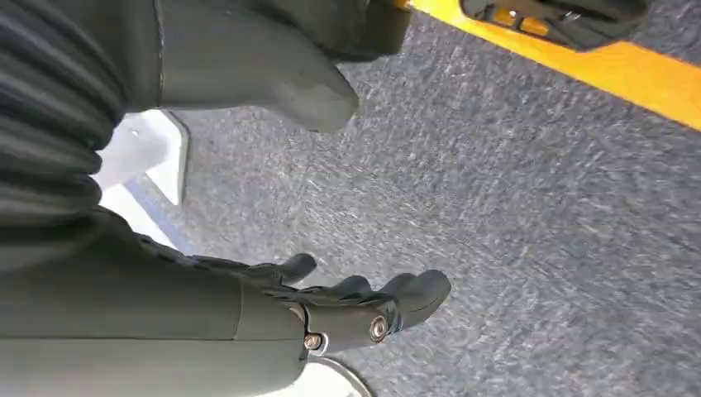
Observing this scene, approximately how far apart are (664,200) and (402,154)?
1.299ft

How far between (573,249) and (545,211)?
7.0 cm

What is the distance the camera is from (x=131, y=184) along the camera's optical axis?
1.567m

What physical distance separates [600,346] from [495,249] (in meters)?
0.210

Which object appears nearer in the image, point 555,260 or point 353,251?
point 555,260

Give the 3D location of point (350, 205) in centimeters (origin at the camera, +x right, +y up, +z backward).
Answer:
(-0.2, -1.0, -80.7)

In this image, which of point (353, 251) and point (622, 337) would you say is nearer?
point (622, 337)

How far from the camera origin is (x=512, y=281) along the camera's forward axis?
24.27 inches

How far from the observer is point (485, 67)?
0.557 meters

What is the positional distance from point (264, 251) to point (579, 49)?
0.887 metres

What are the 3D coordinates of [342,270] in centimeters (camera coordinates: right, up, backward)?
(-2.0, -16.9, -87.6)

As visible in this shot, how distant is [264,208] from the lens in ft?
3.298

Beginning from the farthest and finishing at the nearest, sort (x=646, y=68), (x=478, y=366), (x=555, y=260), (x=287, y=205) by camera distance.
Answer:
(x=287, y=205) > (x=478, y=366) > (x=555, y=260) > (x=646, y=68)

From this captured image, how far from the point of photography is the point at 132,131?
1.216 metres

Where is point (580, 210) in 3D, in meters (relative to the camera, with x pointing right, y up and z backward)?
(0.338, -0.014, -0.523)

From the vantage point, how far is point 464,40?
0.567 meters

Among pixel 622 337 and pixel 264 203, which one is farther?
pixel 264 203

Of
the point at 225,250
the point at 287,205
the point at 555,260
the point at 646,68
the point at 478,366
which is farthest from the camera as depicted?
the point at 225,250

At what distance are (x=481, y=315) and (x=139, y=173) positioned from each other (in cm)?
112.0

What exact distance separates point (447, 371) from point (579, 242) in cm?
39.7

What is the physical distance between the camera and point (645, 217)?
0.477 metres

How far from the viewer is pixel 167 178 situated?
1.307 meters

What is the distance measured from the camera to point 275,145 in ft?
2.999
